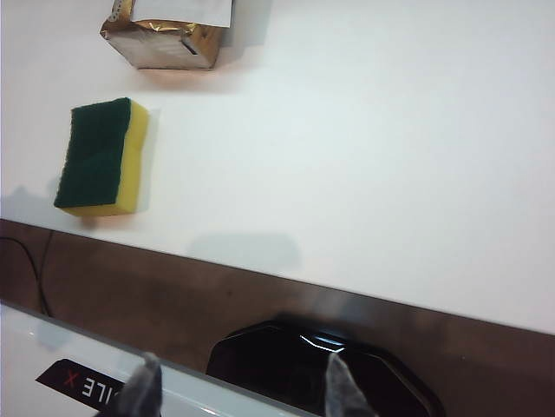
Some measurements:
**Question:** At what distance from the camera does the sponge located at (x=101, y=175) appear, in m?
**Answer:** 0.354

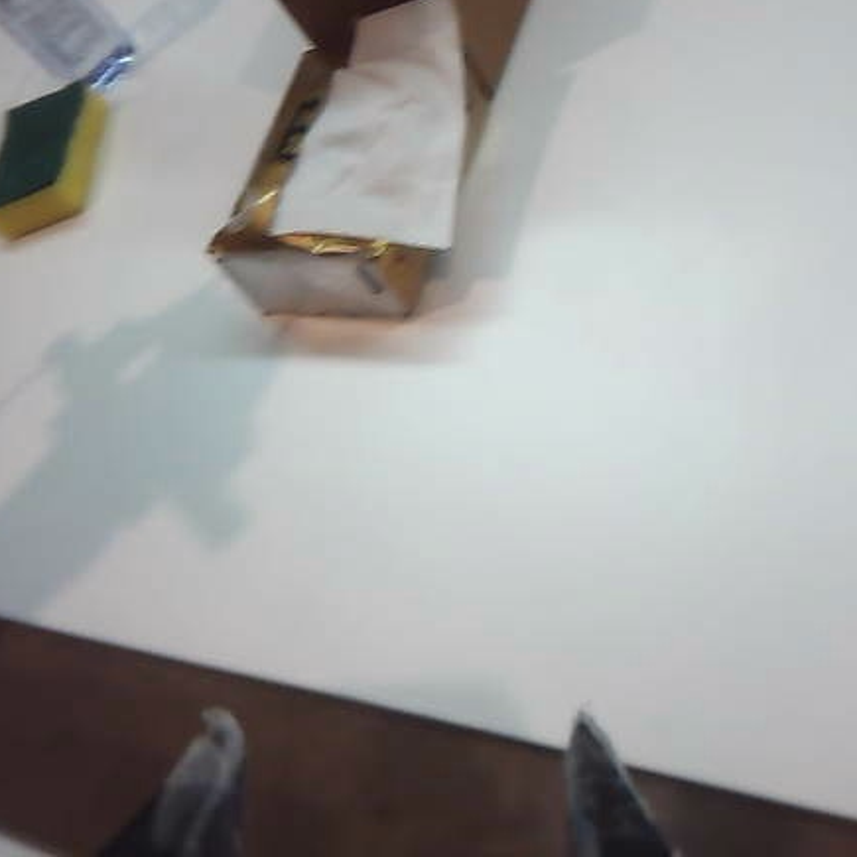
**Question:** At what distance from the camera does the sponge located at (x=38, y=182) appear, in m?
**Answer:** 0.600

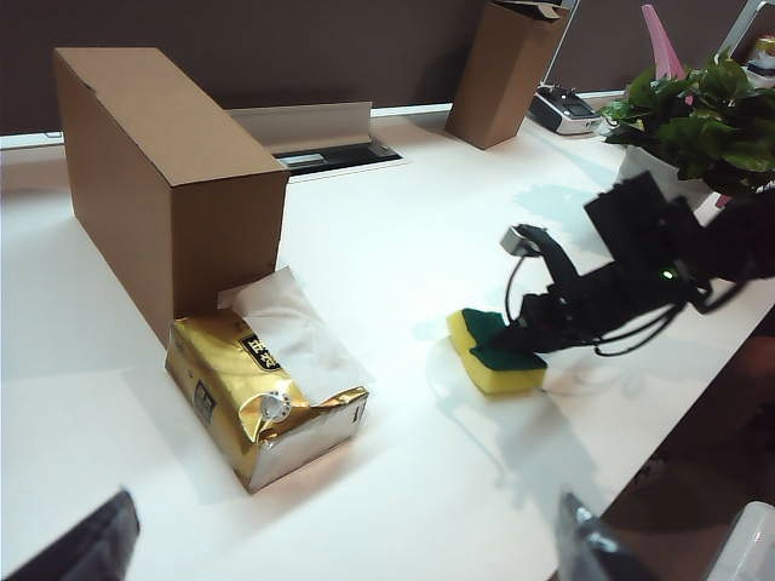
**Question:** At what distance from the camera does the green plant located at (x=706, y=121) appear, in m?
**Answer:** 0.762

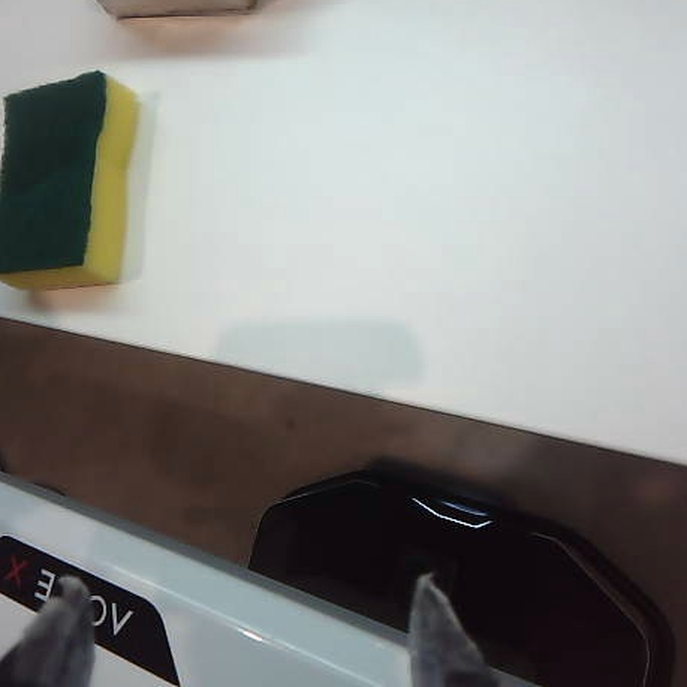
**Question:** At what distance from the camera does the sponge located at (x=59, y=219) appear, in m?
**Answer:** 0.339

